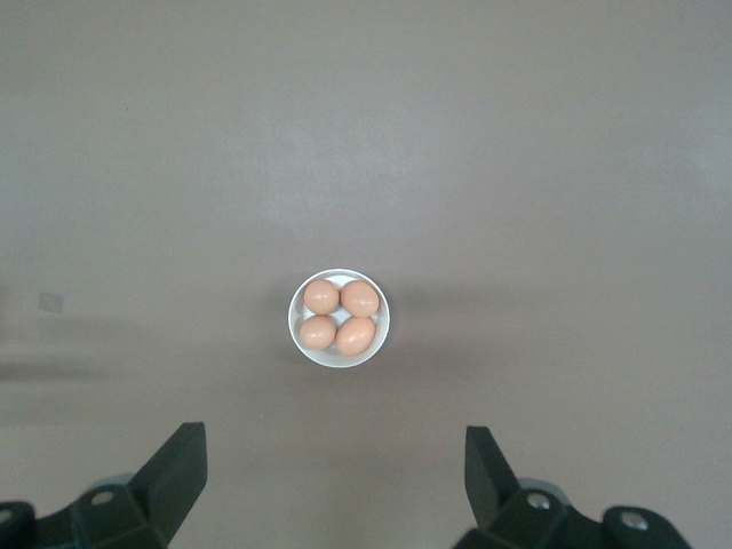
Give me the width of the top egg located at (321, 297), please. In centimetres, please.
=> 4.1 centimeters.
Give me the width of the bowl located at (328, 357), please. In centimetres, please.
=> 12.1 centimeters.
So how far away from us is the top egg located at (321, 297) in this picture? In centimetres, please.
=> 51.4 centimeters.
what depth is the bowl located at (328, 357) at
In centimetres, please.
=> 53.5 centimeters.
